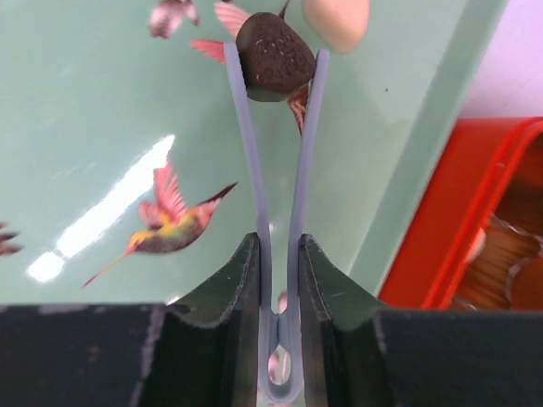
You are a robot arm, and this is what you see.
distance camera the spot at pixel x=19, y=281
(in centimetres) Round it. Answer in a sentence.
In this image, the depth of the spot at pixel x=19, y=281 is roughly 17 cm.
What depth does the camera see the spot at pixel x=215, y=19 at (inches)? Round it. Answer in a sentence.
The estimated depth of the spot at pixel x=215, y=19 from the camera is 6 in.
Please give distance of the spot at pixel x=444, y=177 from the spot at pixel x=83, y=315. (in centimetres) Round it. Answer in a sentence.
Measured point to point, the spot at pixel x=444, y=177 and the spot at pixel x=83, y=315 are 17 cm apart.
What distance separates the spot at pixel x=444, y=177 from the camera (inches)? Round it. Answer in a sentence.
The spot at pixel x=444, y=177 appears at a camera distance of 7 in.
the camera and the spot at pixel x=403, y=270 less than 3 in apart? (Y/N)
N
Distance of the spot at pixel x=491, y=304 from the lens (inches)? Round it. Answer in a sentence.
The spot at pixel x=491, y=304 sits 7 in from the camera.
